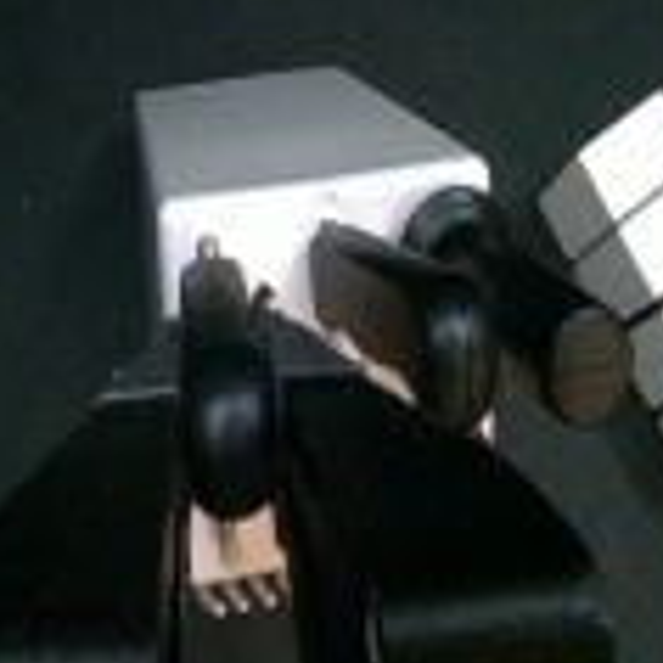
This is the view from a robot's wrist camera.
1. Distance of point <581, 210> from the lens, in inches?
12.7in
2. Could you estimate how far point <379, 193> is from the camera, in inches?
7.5in
3. More than 6in between the camera and point <592, 14>? Return a boolean.
True
4. What is the distance between the camera and point <171, 53>, in inches?
13.5in
5. What's the depth to point <480, 47>, in inches?
14.0in
